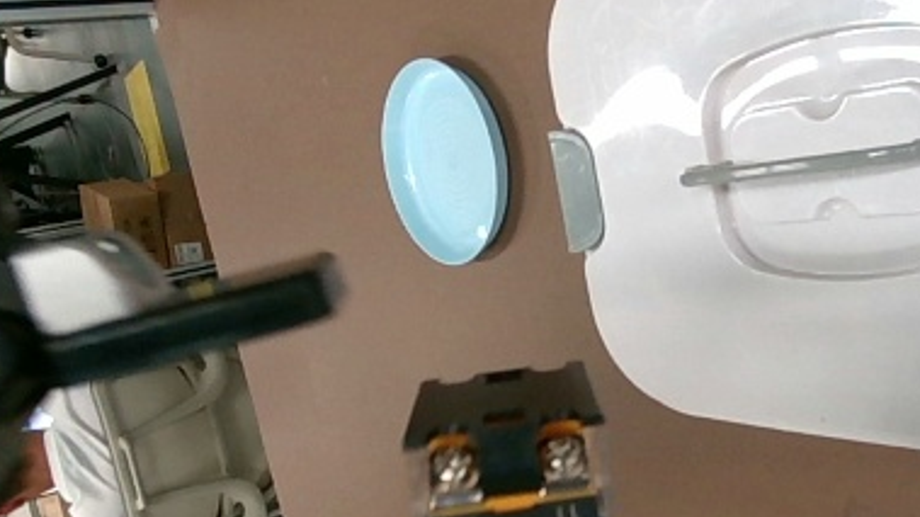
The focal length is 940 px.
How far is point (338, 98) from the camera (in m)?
1.000
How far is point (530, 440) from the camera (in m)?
0.138
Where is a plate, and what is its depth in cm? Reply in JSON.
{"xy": [443, 141], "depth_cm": 85.7}
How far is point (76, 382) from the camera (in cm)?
19.7
